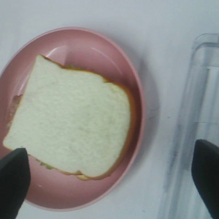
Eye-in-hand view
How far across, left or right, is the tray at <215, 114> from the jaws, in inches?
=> To be in line with the tray at <215, 114>, the fingertips should slide 4.4 inches right.
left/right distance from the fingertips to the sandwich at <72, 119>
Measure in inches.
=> The side offset from the fingertips to the sandwich at <72, 119> works out to 1.3 inches left.
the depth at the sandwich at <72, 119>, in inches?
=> The sandwich at <72, 119> appears at a camera distance of 9.0 inches.
